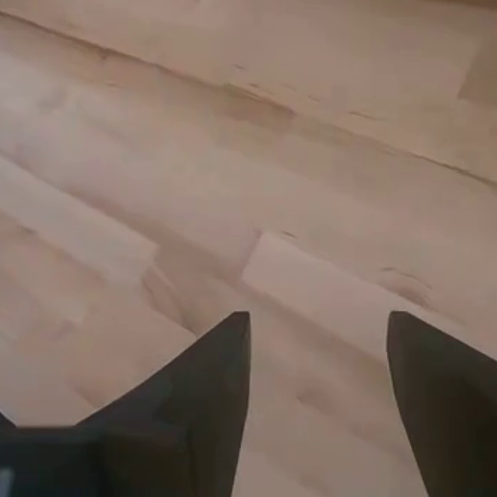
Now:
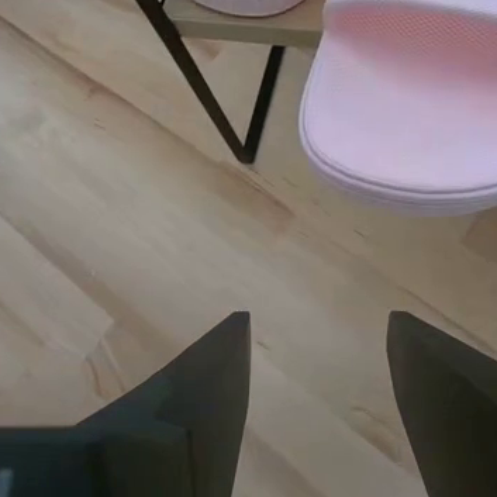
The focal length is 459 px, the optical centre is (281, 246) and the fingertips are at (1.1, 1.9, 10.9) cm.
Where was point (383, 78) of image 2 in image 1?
out of view
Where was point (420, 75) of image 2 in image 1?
out of view
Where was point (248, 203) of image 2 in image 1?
[253, 114]
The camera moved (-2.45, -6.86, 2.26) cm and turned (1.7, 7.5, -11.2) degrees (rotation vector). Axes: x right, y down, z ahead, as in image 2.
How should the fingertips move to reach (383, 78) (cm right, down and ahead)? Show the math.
In image 1: out of view, so can't triangulate
Depth ≈ 15.4 cm
Right of the camera = (x - centre x) × depth / focal length = (383 - 281) × 15.4 / 459 = 3.4 cm
Down from the camera = (y - centre y) × depth / focal length = (78 - 246) × 15.4 / 459 = -5.6 cm
From the fingertips = (right, down, depth) - fingertips = (3.4, -5.6, 15.4) - (1.1, 1.9, 10.9) = (2.3, -7.5, 4.5) cm
Between the fingers? no
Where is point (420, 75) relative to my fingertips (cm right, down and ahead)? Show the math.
In image 1: out of view, so can't triangulate
Depth ≈ 15.0 cm
Right of the camera = (x - centre x) × depth / focal length = (420 - 281) × 15.0 / 459 = 4.5 cm
Down from the camera = (y - centre y) × depth / focal length = (75 - 246) × 15.0 / 459 = -5.6 cm
From the fingertips = (right, down, depth) - fingertips = (4.5, -5.6, 15.0) - (1.1, 1.9, 10.9) = (3.4, -7.5, 4.1) cm
Between the fingers? no
